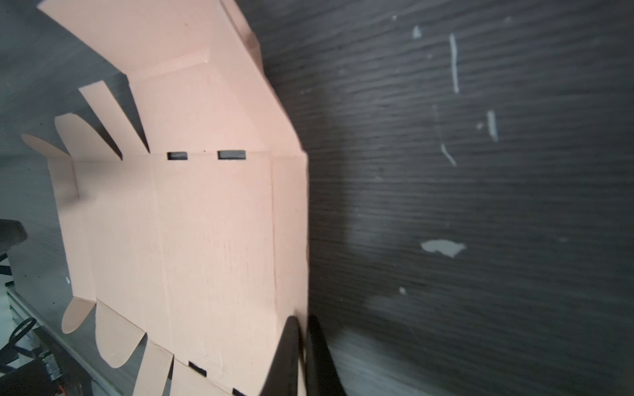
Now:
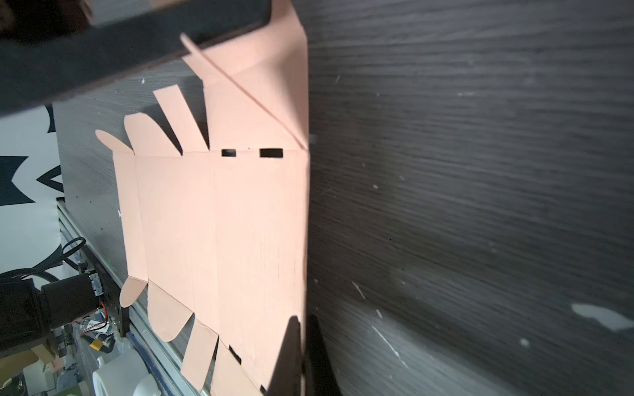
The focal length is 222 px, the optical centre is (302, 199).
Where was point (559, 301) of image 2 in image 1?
[411, 247]
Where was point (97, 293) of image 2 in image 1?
[54, 377]
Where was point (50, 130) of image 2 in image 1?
out of view
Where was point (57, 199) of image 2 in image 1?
[7, 284]
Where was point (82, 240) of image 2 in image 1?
[33, 319]
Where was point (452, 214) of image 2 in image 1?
[325, 197]
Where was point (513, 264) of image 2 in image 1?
[375, 227]
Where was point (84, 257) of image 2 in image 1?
[38, 341]
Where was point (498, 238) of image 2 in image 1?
[360, 208]
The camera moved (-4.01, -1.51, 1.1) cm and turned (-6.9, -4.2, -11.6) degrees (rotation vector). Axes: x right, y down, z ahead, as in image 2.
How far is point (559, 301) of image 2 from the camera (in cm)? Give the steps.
Match in image 1: (411, 247)
Lens distortion: small, but non-square pixels can throw off triangulation
Depth ≈ 7.3 cm
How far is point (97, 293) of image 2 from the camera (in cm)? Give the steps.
Match in image 1: (54, 377)
Lens distortion: small, but non-square pixels can throw off triangulation
Depth ≈ 35.1 cm
